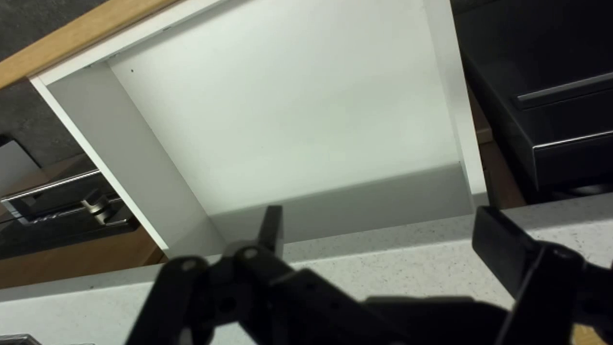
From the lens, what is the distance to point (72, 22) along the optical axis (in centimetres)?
26.4

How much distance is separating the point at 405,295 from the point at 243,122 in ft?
0.90

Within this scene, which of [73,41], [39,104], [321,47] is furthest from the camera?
[39,104]

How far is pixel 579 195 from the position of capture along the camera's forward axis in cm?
28.4

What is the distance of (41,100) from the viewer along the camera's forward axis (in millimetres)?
1455

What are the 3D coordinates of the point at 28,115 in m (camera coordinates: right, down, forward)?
(-1.180, -0.241, 1.515)

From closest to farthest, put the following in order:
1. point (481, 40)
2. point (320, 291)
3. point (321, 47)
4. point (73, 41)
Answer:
point (320, 291)
point (73, 41)
point (321, 47)
point (481, 40)

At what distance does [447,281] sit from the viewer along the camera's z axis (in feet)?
0.99

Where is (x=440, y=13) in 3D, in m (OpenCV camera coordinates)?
(0.094, -0.112, 0.249)

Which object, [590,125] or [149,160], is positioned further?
[149,160]

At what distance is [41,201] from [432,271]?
35.53 inches

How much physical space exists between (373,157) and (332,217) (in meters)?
0.11

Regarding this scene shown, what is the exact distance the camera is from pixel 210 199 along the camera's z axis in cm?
53.2

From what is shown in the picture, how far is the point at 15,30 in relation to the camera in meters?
1.28

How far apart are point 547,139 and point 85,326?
0.59 metres

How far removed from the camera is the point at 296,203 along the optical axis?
19.73 inches

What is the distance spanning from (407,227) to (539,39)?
0.36 metres

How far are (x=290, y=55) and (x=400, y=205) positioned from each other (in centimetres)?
23.4

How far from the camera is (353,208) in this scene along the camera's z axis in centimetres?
48.3

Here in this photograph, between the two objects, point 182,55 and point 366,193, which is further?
point 366,193

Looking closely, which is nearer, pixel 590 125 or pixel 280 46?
pixel 590 125

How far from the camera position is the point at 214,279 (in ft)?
0.36

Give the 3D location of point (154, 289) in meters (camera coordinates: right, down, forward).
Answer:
(-0.042, 0.032, 0.099)
